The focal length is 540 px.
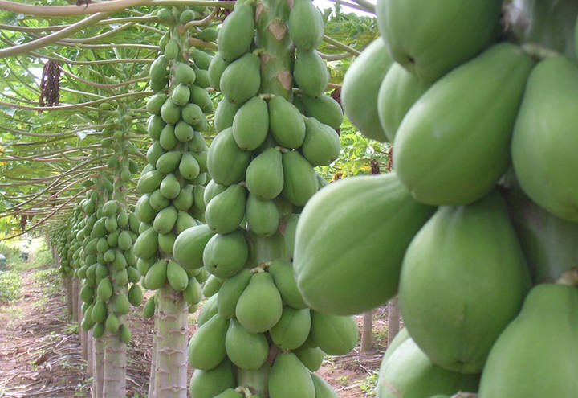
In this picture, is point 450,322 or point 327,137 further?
point 327,137

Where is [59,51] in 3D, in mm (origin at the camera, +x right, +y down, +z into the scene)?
(-2184, -1402, 5141)

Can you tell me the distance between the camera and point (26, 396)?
314 inches

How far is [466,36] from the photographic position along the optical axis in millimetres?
546

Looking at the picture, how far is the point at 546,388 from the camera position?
17.4 inches

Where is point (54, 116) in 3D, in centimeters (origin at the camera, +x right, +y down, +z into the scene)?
(-219, -77, 507)

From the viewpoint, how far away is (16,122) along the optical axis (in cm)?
611

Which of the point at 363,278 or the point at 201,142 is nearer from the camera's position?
the point at 363,278

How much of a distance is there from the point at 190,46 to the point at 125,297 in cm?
278

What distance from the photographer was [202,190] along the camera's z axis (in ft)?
10.4

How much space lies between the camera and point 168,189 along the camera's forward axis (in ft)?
9.85

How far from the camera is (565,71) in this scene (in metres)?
0.49

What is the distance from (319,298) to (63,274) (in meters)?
11.6

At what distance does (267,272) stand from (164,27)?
3.94 metres

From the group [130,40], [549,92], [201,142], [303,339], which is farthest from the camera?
[130,40]

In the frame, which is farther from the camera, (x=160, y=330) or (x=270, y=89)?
(x=160, y=330)

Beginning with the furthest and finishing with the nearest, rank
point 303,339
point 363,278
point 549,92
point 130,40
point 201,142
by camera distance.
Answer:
point 130,40 > point 201,142 > point 303,339 > point 363,278 > point 549,92

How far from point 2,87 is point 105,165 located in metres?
1.32

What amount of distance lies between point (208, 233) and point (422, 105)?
52.4 inches

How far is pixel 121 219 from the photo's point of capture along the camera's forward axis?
5137 millimetres

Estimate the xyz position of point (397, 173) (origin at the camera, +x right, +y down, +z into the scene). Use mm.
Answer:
(109, -26, 541)

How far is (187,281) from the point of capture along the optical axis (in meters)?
3.17

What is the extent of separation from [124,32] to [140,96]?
1.72 ft
